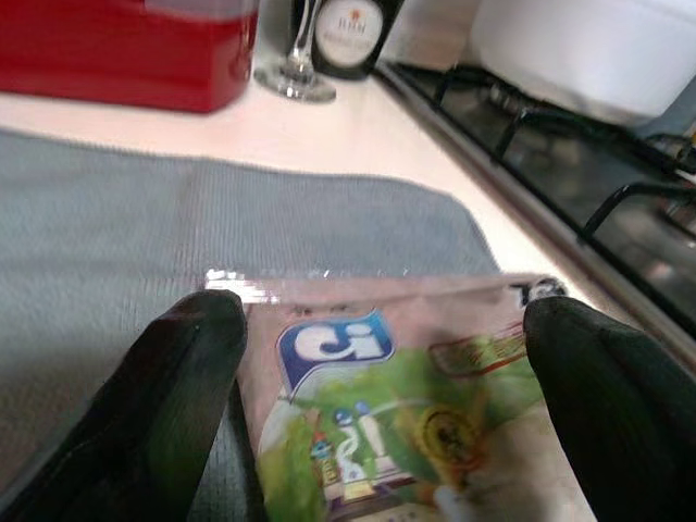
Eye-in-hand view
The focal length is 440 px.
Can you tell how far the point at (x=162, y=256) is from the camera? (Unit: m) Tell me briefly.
Somewhere near 0.159 m.
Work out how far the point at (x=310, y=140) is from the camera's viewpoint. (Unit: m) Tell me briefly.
Around 0.284 m.
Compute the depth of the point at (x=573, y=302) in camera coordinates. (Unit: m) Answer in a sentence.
The depth is 0.089 m.
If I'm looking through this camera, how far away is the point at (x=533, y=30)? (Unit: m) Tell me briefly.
Close to 0.327 m.
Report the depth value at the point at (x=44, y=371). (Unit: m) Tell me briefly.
Depth: 0.116 m.
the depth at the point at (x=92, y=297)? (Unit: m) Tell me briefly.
Roughly 0.137 m from the viewpoint.
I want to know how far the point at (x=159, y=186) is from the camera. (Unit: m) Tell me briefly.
0.195 m, roughly.
